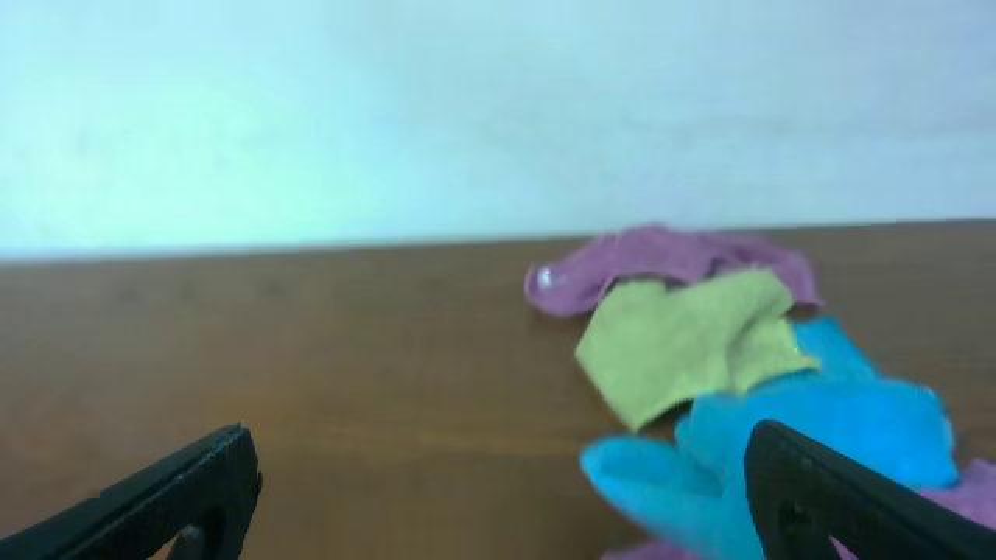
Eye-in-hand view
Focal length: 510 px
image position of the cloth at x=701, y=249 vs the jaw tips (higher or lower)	higher
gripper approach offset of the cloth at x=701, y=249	0.387 meters
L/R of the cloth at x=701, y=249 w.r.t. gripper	right
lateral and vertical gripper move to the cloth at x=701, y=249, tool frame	0.199 meters to the right; 0.107 meters down
